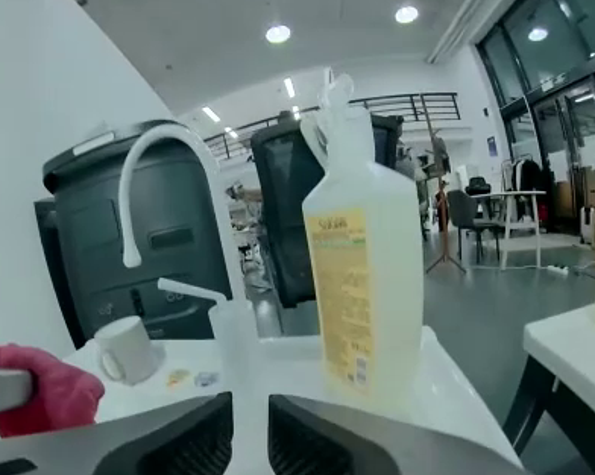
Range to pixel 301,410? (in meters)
0.078 meters

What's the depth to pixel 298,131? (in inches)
27.7 inches

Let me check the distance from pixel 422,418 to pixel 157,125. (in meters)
0.771 meters

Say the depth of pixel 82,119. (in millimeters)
1417 millimeters

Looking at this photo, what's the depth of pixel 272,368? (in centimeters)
28.3 centimeters

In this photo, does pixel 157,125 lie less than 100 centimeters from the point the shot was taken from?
Yes

